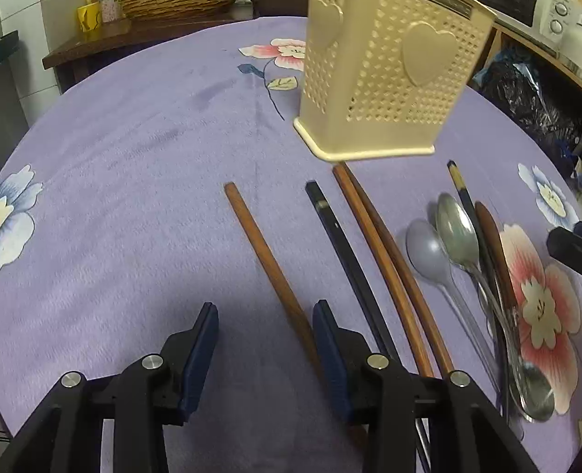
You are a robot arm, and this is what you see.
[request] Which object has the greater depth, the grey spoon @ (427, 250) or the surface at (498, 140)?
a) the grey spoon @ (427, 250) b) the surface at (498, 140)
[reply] b) the surface at (498, 140)
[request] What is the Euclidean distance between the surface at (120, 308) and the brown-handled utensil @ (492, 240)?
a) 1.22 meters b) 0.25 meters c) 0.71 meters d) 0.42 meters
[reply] b) 0.25 meters
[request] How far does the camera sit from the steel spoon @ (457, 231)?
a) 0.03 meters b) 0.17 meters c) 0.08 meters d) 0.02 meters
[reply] b) 0.17 meters
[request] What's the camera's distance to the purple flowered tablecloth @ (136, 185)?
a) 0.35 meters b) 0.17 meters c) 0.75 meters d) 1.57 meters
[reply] b) 0.17 meters
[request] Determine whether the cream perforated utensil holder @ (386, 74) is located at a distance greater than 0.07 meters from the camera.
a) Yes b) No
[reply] a) Yes
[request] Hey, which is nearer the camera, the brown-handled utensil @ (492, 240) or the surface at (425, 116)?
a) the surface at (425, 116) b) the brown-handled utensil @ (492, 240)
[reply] b) the brown-handled utensil @ (492, 240)
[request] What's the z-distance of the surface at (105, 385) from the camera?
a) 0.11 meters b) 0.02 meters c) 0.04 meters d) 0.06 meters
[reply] d) 0.06 meters
